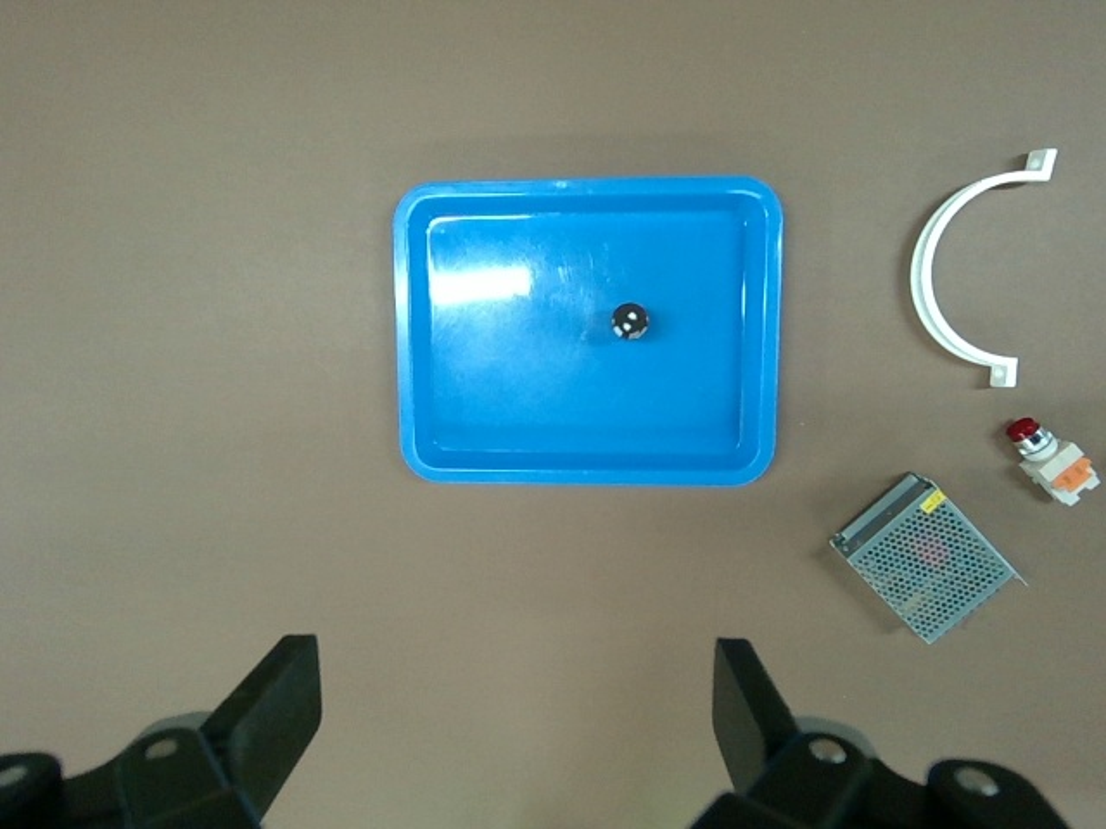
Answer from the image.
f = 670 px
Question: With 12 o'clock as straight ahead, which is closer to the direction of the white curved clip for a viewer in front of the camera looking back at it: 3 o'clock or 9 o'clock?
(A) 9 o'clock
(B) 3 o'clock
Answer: A

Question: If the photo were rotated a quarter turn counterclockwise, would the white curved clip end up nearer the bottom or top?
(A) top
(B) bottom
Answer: A

